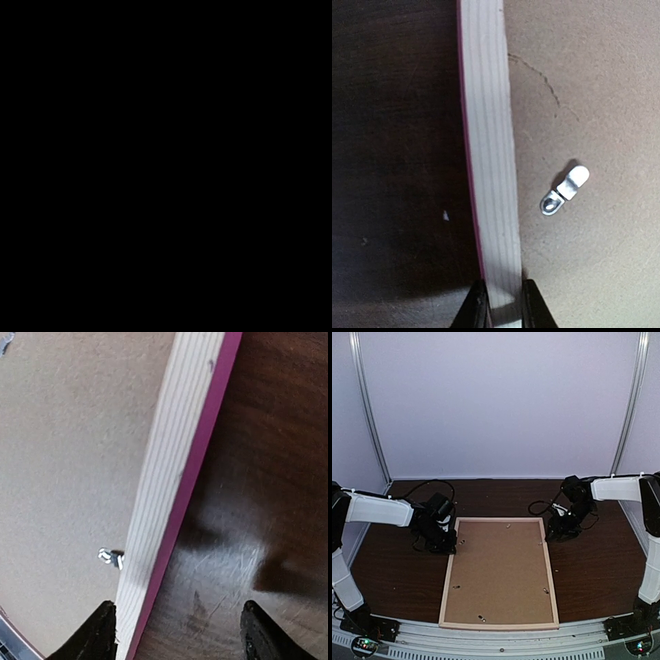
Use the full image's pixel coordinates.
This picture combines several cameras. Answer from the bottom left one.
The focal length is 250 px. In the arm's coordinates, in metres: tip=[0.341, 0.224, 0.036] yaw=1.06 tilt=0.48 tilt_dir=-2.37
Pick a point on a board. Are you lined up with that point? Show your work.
Board: pixel (47, 454)
Going straight down, the gripper lands at: (199, 584)
Error right in the picture ≈ -0.091 m
Error up in the picture ≈ 0.059 m
Picture right, in the arm's axes = (cos(yaw), sin(yaw)) = (cos(1.06), sin(1.06)) = (0.489, 0.872)
Picture up, in the arm's axes = (-sin(yaw), cos(yaw)) = (-0.872, 0.489)
Move = error right * picture right + error up * picture up = -0.091 * (0.489, 0.872) + 0.059 * (-0.872, 0.489) = (-0.096, -0.051) m
Goal = tip + move = (0.341, 0.224) + (-0.096, -0.051) = (0.245, 0.173) m
Distance to move = sqrt((-0.096)^2 + (-0.051)^2) = 0.109 m
Lined up (within 0.02 m)? 0.109 >= 0.02, so no
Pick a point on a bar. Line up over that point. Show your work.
Bar: pixel (179, 441)
Going straight down, the gripper lands at: (199, 584)
Error right in the picture ≈ -0.006 m
Error up in the picture ≈ 0.068 m
Picture right, in the arm's axes = (cos(yaw), sin(yaw)) = (cos(1.06), sin(1.06)) = (0.489, 0.872)
Picture up, in the arm's axes = (-sin(yaw), cos(yaw)) = (-0.872, 0.489)
Move = error right * picture right + error up * picture up = -0.006 * (0.489, 0.872) + 0.068 * (-0.872, 0.489) = (-0.062, 0.028) m
Goal = tip + move = (0.341, 0.224) + (-0.062, 0.028) = (0.279, 0.252) m
Distance to move = sqrt((-0.062)^2 + 0.028^2) = 0.068 m
Lined up before moving (within 0.02 m)? 0.068 >= 0.02, so no
